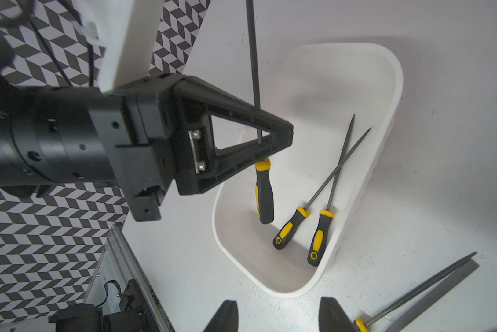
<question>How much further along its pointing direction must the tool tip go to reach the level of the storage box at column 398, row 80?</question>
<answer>Around 5.3 inches to go.</answer>
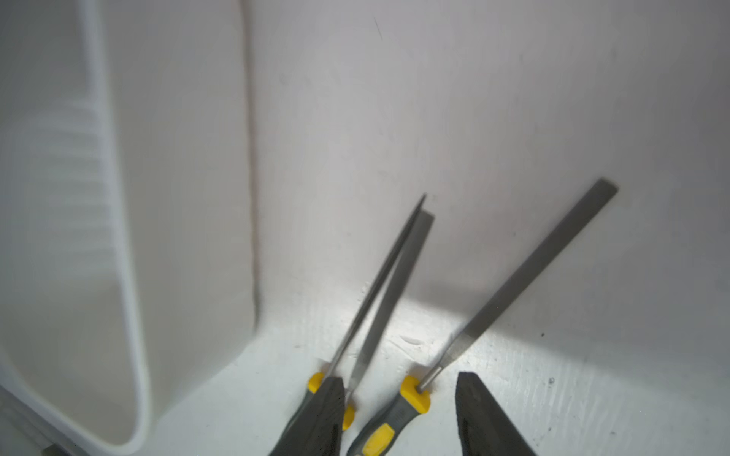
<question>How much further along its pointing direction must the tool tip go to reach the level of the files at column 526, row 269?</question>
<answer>Around 1.0 inches to go.</answer>
